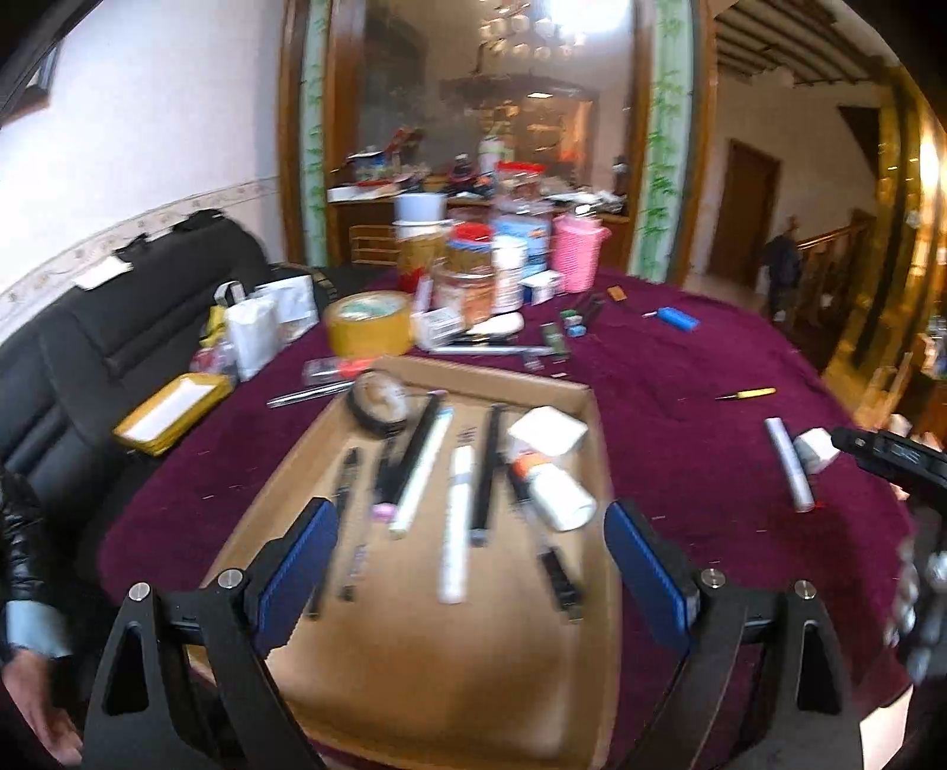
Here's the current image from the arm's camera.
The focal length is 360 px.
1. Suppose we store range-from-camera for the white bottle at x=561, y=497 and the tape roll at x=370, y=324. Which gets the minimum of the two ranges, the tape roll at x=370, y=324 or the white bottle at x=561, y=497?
the white bottle
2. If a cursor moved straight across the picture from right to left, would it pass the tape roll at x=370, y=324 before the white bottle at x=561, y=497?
no
